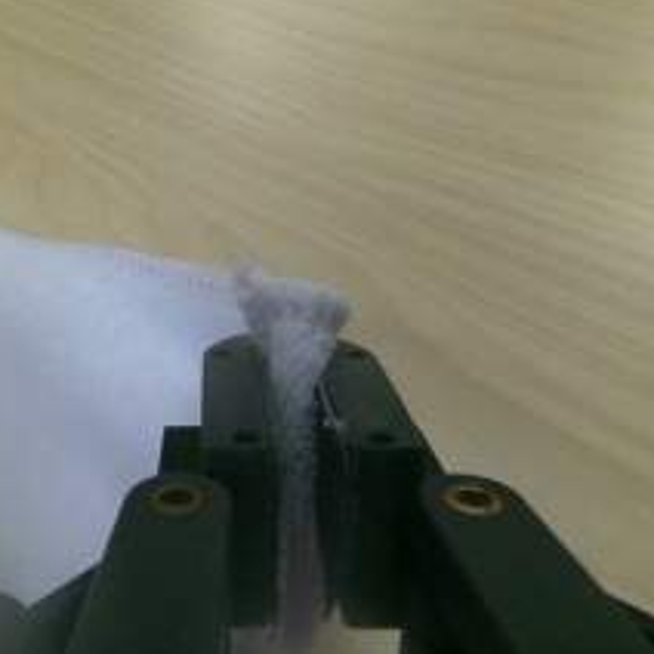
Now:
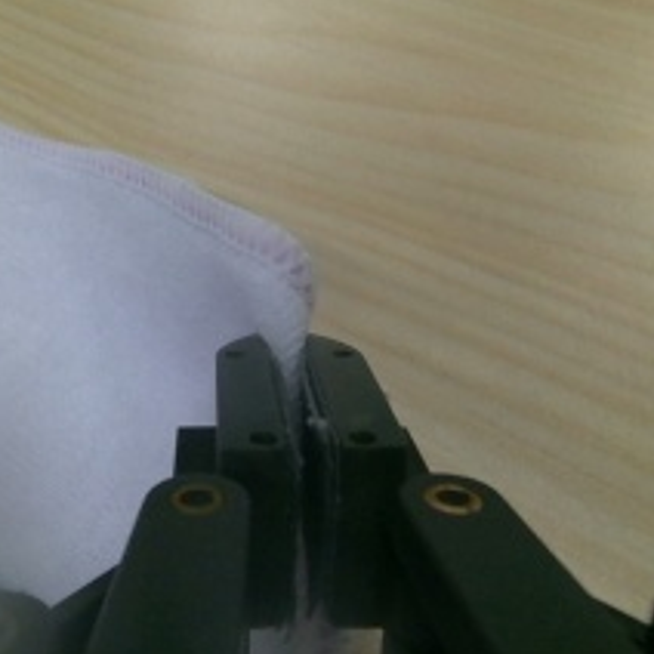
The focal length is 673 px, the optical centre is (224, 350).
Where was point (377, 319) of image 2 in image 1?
[585, 249]
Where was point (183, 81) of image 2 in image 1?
[384, 67]
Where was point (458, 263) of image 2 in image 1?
[641, 208]
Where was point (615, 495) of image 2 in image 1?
out of view
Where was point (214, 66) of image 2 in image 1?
[408, 56]
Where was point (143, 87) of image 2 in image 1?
[351, 72]
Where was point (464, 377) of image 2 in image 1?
out of view
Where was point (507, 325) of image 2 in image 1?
out of view
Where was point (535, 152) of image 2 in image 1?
out of view
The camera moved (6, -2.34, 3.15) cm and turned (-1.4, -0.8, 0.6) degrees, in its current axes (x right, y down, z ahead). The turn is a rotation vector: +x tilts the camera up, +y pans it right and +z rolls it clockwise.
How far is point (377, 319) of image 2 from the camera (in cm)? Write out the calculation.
In image 1: (585, 249)
Lens distortion: small
Corrected for the turn = (585, 249) rotated by (1.4, 0.8, -0.6) degrees = (598, 227)
Disparity in x = 598 − 377 = 221 px
Pixels from centre = 598 − 224 = 374 px
Depth = (focal length × move right − pixels from centre × move ahead) / disparity = (673 × 6 − 374 × 3.15) / 221 = (4038 − 1178.1) / 221 = 2859.9 / 221 = 12.9 cm
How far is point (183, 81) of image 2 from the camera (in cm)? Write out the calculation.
In image 1: (384, 67)
Lens distortion: small
Corrected for the turn = (384, 67) rotated by (1.4, 0.8, -0.6) degrees = (393, 45)
Disparity in x = 393 − 183 = 210 px
Pixels from centre = 393 − 224 = 169 px
Depth = (focal length × move right − pixels from centre × move ahead) / disparity = (673 × 6 − 169 × 3.15) / 210 = (4038 − 532.35) / 210 = 3505.65 / 210 = 16.7 cm
